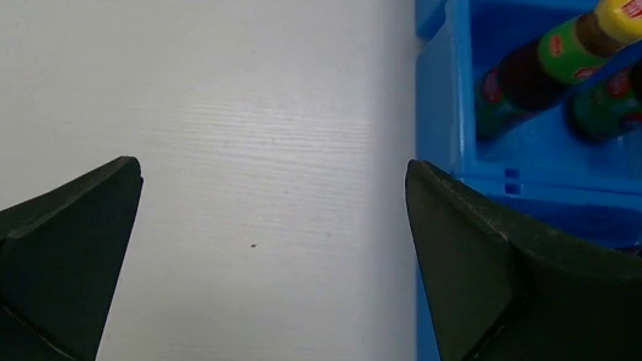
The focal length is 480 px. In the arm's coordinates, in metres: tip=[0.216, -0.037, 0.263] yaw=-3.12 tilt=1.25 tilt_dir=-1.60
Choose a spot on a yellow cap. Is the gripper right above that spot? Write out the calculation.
Yellow cap: pixel (630, 15)
Spot straight below the gripper: (234, 246)
Error right in the image: about 0.208 m
Error up in the image: about 0.113 m
Image right, in the arm's axes = (cos(yaw), sin(yaw)) = (cos(-3.12), sin(-3.12)) = (-1.000, -0.022)
Image up, in the arm's axes = (-sin(yaw), cos(yaw)) = (0.022, -1.000)
Move = error right * image right + error up * image up = 0.208 * (-1.000, -0.022) + 0.113 * (0.022, -1.000) = (-0.206, -0.118) m
New position = tip + move = (0.216, -0.037) + (-0.206, -0.118) = (0.010, -0.155) m
Distance to move = sqrt((-0.206)^2 + (-0.118)^2) = 0.237 m
Lined up (within 0.02 m)? 0.237 >= 0.02, so no
